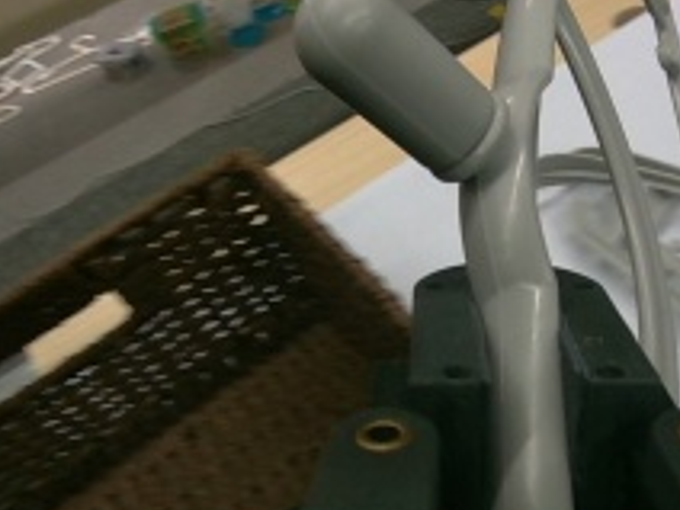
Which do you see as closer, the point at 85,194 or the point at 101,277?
the point at 101,277

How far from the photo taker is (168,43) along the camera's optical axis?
1849mm

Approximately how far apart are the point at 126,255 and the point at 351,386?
132 mm

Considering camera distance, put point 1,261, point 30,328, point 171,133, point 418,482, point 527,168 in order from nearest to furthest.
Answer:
point 418,482, point 527,168, point 30,328, point 1,261, point 171,133

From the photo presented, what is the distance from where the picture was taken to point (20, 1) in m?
1.368

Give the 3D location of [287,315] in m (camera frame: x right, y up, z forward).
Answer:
(-0.028, -0.035, 0.407)

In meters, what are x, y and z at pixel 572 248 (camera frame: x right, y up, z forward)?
(0.141, 0.004, 0.404)

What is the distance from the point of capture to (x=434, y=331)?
87mm

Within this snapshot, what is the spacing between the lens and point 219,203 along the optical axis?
355 mm

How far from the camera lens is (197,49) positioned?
1866 millimetres

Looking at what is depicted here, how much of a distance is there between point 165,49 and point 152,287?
1664 mm

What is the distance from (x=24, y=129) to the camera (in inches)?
71.95

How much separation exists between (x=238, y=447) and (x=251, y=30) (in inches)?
64.81

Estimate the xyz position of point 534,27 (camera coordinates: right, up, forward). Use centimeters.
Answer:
(3.0, 3.5, 10.4)

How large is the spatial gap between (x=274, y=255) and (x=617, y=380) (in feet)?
1.060

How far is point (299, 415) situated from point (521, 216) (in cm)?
30.6

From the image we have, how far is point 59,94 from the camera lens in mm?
1896

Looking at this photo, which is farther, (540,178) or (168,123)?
(168,123)

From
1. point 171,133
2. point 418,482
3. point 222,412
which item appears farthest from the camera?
point 171,133

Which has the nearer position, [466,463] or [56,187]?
[466,463]

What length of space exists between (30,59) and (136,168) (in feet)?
2.274

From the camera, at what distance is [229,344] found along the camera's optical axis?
15.71 inches

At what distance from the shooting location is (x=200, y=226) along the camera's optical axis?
35.7 centimetres
